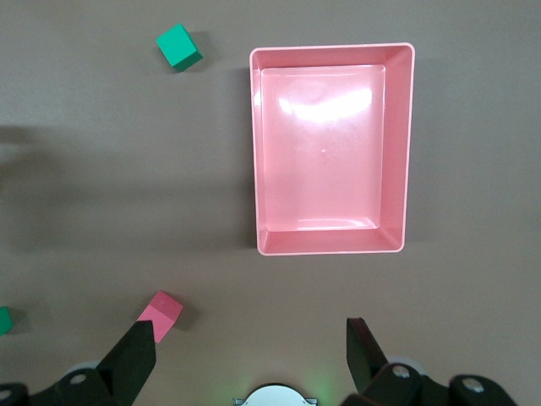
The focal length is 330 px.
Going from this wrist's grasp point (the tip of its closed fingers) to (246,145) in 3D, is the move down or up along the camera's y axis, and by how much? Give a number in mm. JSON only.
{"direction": "up", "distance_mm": 168}

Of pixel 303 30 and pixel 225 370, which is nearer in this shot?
pixel 303 30

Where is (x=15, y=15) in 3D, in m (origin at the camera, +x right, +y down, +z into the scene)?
(-0.438, -0.322, 0.556)

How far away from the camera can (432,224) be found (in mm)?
629

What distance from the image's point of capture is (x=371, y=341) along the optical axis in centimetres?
12.6

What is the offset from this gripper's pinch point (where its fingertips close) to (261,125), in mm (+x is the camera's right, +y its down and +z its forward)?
(-8, -199, 417)

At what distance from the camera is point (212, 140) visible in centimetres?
60.0

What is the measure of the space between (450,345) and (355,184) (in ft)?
1.349

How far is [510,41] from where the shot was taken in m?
0.553

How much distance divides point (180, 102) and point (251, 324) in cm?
46.1

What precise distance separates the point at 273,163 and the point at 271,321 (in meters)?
0.329

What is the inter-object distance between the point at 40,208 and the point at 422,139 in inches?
29.12

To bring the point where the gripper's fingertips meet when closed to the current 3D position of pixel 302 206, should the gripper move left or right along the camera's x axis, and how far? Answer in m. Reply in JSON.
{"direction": "right", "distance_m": 0.067}

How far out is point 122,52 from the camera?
22.33 inches

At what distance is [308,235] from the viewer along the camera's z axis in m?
0.610

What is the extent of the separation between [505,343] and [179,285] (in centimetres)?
69.6

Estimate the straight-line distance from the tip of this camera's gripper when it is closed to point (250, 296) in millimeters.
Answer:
523

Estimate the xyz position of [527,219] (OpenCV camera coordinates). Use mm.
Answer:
(491, 29, 622)

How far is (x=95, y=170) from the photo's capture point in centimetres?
61.5

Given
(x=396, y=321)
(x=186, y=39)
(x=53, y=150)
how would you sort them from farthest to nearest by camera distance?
(x=396, y=321) → (x=53, y=150) → (x=186, y=39)

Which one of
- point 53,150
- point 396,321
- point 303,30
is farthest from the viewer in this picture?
point 396,321

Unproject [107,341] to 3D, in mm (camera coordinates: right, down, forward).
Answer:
(-356, 296, 700)

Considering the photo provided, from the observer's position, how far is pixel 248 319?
682 millimetres

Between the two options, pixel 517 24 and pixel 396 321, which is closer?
pixel 517 24

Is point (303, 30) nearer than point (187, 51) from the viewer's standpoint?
No

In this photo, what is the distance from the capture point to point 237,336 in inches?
27.23
